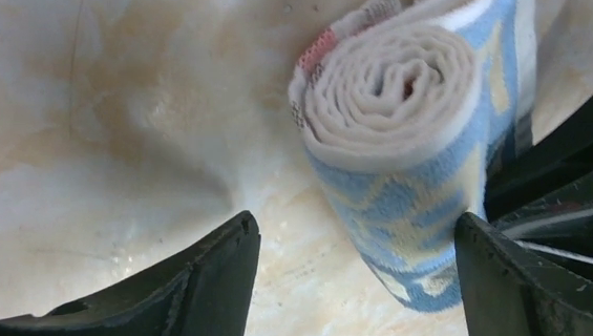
**Question:** Is the spot at [410, 256] farther from the camera than the spot at [401, 192]?
1) No
2) Yes
**Answer:** 2

**Question:** Please estimate how far the spot at [388, 76] lies from the spot at [252, 219].
1) 0.042 meters
2) 0.061 meters
3) 0.089 meters
**Answer:** 2

**Question:** Tell me the distance between the camera and the spot at [169, 272].
1) 0.098 meters
2) 0.051 meters
**Answer:** 1

**Question:** What is the depth value of the spot at [252, 219]?
1) 0.098 meters
2) 0.145 meters
3) 0.322 meters
4) 0.216 meters
**Answer:** 2

**Question:** What's the z-distance of the spot at [360, 108] from the camera?
1) 0.205 meters
2) 0.130 meters
**Answer:** 2

